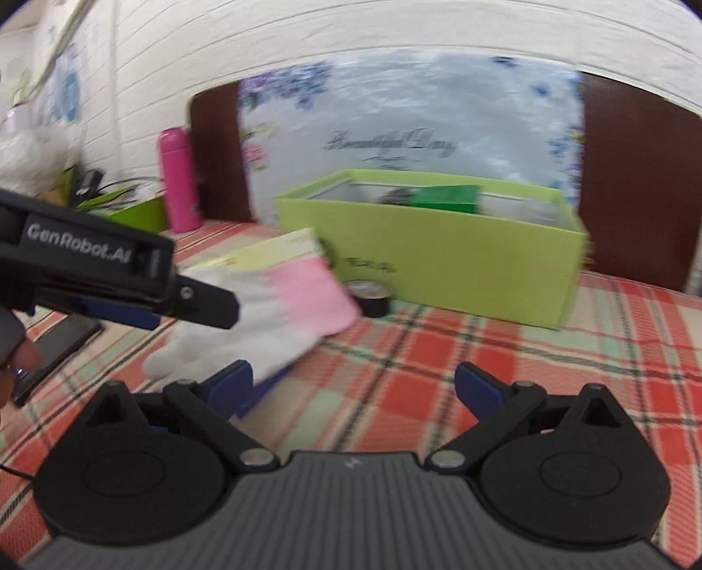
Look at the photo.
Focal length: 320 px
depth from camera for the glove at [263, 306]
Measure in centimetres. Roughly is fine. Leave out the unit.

23

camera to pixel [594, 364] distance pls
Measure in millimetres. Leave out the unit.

197

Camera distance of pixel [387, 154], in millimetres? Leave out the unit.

389

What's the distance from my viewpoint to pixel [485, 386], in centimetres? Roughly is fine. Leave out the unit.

10

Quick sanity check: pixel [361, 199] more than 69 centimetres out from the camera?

No.

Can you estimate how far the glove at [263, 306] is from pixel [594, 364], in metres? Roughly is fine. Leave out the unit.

0.26

